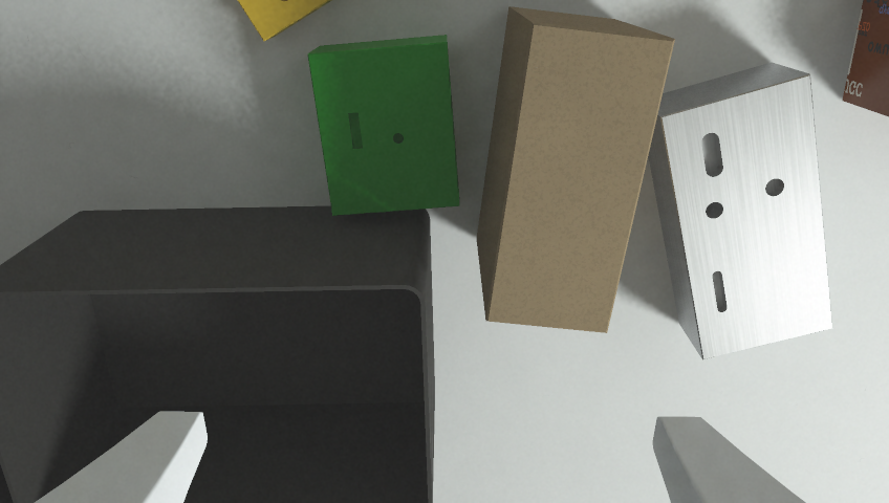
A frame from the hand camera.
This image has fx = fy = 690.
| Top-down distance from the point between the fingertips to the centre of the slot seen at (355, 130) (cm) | 3.6 |
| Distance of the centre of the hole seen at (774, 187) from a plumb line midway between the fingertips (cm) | 14.5 |
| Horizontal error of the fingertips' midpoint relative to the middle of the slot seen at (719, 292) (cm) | 14.5 |
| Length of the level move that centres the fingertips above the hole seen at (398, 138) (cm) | 1.7 |
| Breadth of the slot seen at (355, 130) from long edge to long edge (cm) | 0.4 |
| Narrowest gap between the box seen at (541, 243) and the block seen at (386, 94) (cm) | 1.2 |
